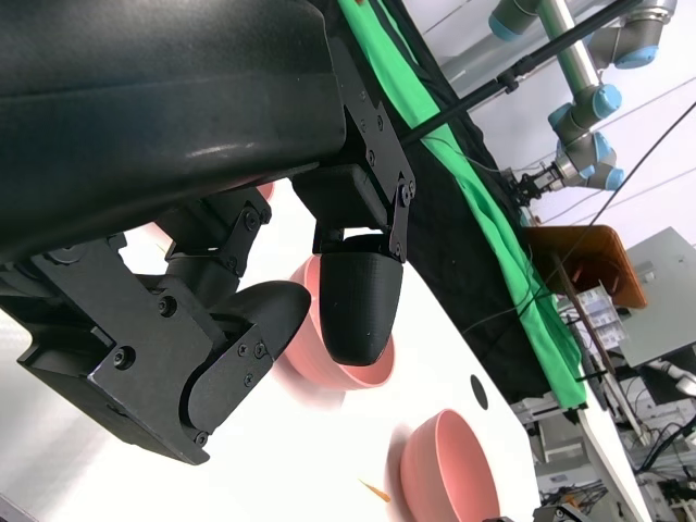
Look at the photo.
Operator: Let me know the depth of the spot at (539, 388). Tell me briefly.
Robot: From the viewpoint of this photo, the spot at (539, 388) is 1081 mm away.
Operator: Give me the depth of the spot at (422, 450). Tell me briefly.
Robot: From the lens, the spot at (422, 450) is about 370 mm away.
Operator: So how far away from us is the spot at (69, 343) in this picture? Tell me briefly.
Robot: Looking through the camera, the spot at (69, 343) is about 79 mm away.
